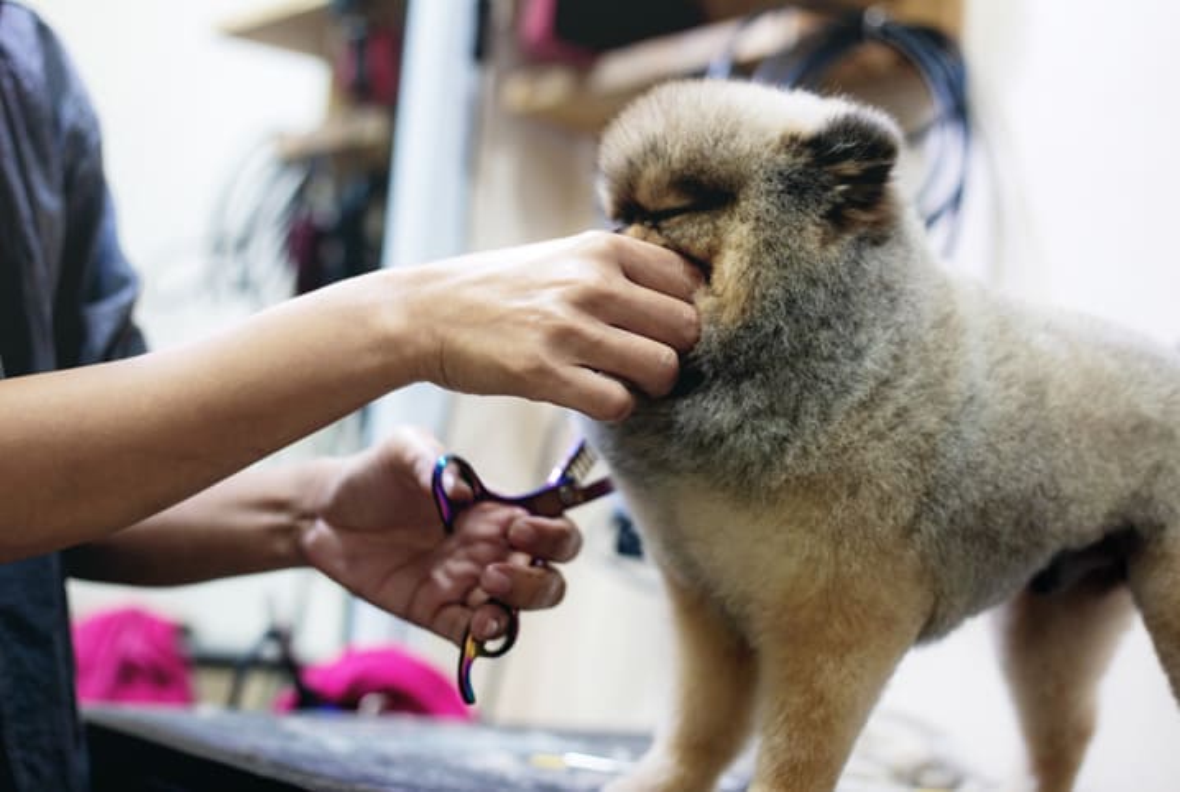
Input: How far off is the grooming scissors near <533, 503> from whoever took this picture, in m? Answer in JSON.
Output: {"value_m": 0.717}
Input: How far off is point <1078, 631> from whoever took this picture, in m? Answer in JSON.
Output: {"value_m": 0.712}
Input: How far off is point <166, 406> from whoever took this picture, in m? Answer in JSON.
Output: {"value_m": 0.624}
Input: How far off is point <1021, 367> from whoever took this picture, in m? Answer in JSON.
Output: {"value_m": 0.642}
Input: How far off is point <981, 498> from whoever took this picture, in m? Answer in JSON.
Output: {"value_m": 0.624}
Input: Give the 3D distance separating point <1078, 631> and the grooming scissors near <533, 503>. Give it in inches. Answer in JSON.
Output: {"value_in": 8.5}
